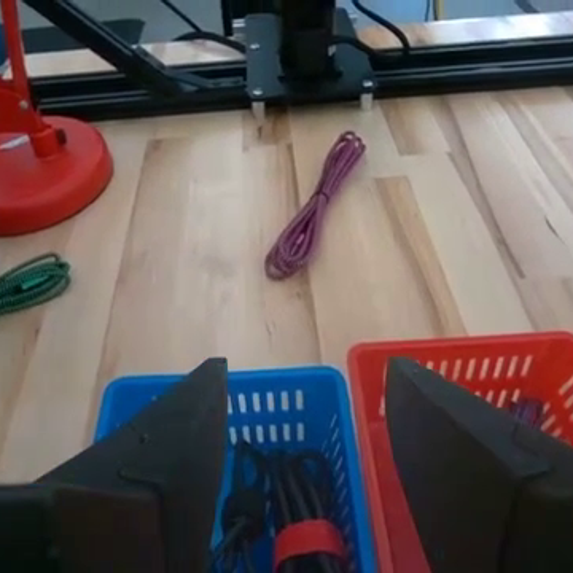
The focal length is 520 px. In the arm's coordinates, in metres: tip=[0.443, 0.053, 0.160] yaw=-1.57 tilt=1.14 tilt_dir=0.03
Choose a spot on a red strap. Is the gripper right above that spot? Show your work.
Red strap: pixel (309, 535)
Spot straight below the gripper: (311, 560)
Offset right in the image ~ 0.000 m
Offset up in the image ~ 0.009 m
Image right, in the arm's axes = (cos(yaw), sin(yaw)) = (cos(-1.57), sin(-1.57)) = (0.001, -1.000)
Image up, in the arm's axes = (-sin(yaw), cos(yaw)) = (1.000, 0.001)
Move = offset right * image right + offset up * image up = 0.000 * (0.001, -1.000) + 0.009 * (1.000, 0.001) = (0.009, 0.000) m
Target = tip + move = (0.443, 0.053) + (0.009, 0.000) = (0.452, 0.053) m
Length of the move = sqrt(0.009**2 + 0.000**2) = 0.009 m
Lined up (within 0.02 m)? 0.009 < 0.02, so yes
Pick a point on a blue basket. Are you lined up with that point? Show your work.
Blue basket: pixel (288, 405)
Spot straight below the gripper: (311, 560)
Offset right in the image ~ -0.006 m
Offset up in the image ~ 0.075 m
Image right, in the arm's axes = (cos(yaw), sin(yaw)) = (cos(-1.57), sin(-1.57)) = (0.001, -1.000)
Image up, in the arm's axes = (-sin(yaw), cos(yaw)) = (1.000, 0.001)
Move = offset right * image right + offset up * image up = -0.006 * (0.001, -1.000) + 0.075 * (1.000, 0.001) = (0.075, 0.006) m
Target = tip + move = (0.443, 0.053) + (0.075, 0.006) = (0.518, 0.059) m
Length of the move = sqrt(0.075**2 + 0.006**2) = 0.075 m
Lined up (within 0.02 m)? 0.075 >= 0.02, so no
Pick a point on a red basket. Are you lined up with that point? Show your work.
Red basket: pixel (540, 366)
Spot straight below the gripper: (311, 560)
Offset right in the image ~ 0.121 m
Offset up in the image ~ 0.091 m
Image right, in the arm's axes = (cos(yaw), sin(yaw)) = (cos(-1.57), sin(-1.57)) = (0.001, -1.000)
Image up, in the arm's axes = (-sin(yaw), cos(yaw)) = (1.000, 0.001)
Move = offset right * image right + offset up * image up = 0.121 * (0.001, -1.000) + 0.091 * (1.000, 0.001) = (0.091, -0.121) m
Target = tip + move = (0.443, 0.053) + (0.091, -0.121) = (0.534, -0.068) m
Length of the move = sqrt(0.091**2 + (-0.121)**2) = 0.151 m
Lined up (within 0.02 m)? 0.151 >= 0.02, so no
